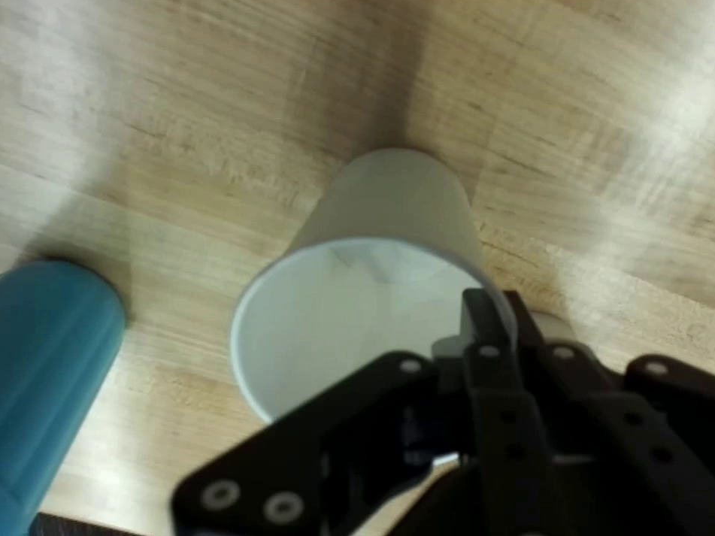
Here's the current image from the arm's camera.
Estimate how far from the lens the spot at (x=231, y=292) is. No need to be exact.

25 cm

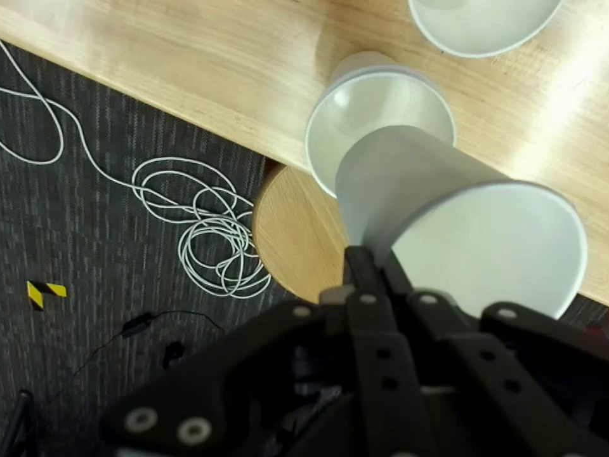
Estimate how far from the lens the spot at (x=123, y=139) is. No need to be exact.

138 cm

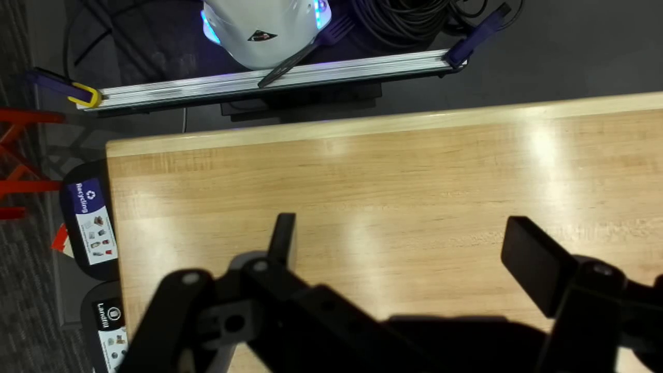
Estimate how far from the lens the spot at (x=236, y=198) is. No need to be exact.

49 cm

